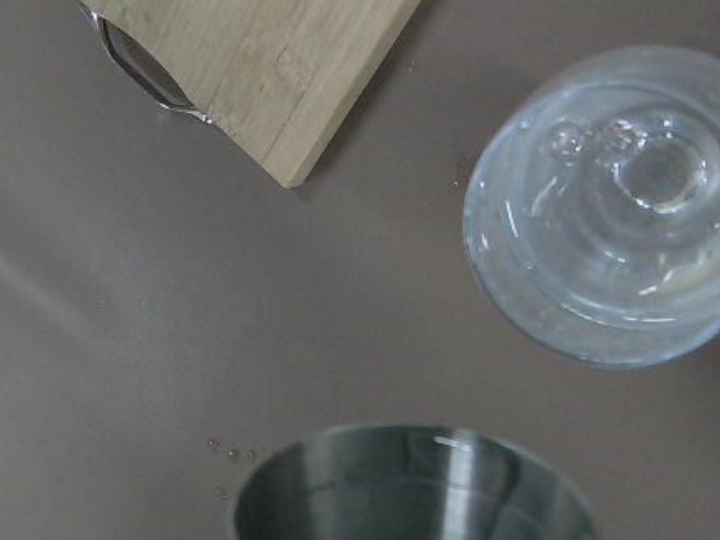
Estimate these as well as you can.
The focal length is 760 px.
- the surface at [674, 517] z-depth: 37.7 cm
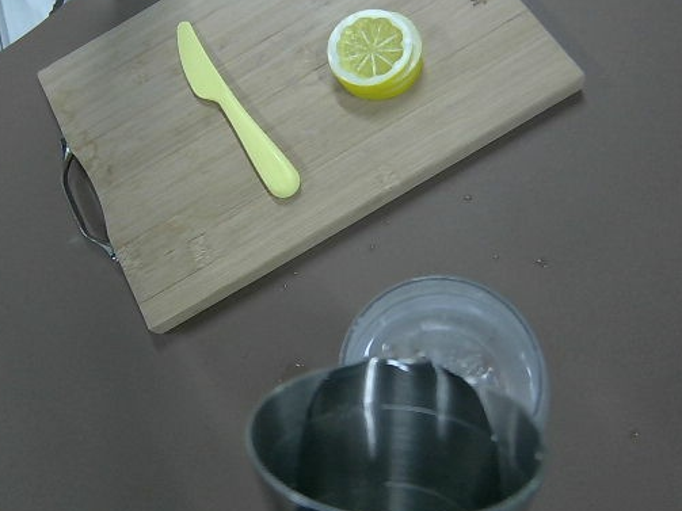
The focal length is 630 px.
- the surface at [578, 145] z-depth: 41.3 cm
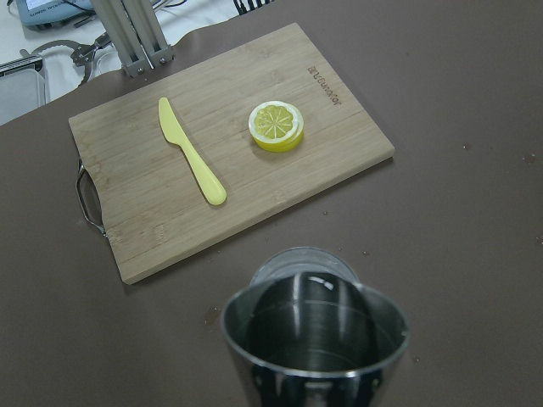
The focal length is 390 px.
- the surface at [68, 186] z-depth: 47.9 cm
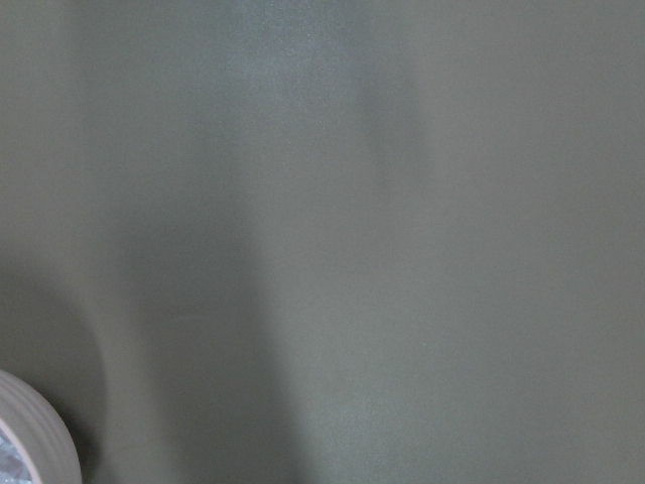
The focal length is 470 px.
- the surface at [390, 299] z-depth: 34.0 cm
